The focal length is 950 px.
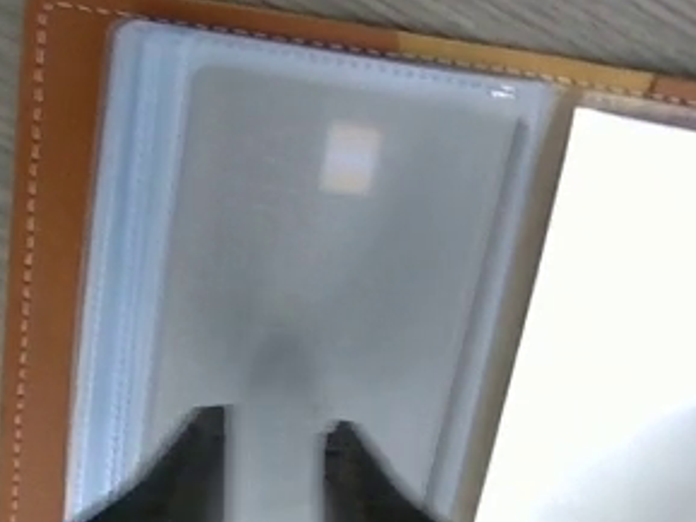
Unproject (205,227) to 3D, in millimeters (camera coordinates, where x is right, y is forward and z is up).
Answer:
(-23, 150, 5)

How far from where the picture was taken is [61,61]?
14.6cm

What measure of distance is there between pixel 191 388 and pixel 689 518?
3.69 inches

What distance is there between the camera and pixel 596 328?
160 mm

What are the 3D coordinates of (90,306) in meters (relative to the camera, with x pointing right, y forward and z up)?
(-0.043, 0.154, -0.008)

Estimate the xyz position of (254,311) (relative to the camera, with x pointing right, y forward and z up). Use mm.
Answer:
(-16, 154, -8)

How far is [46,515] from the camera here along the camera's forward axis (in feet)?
0.548

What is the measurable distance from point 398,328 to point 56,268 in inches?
2.26

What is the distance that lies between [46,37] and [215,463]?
7.1 cm

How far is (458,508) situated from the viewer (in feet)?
0.546

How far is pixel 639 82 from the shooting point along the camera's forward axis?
160 millimetres

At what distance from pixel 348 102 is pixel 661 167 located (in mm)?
52

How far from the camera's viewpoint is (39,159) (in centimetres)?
14.9

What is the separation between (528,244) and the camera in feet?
0.512

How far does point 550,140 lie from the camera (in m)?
0.155

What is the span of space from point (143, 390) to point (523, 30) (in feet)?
0.285

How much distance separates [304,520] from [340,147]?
68mm

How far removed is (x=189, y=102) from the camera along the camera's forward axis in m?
0.146
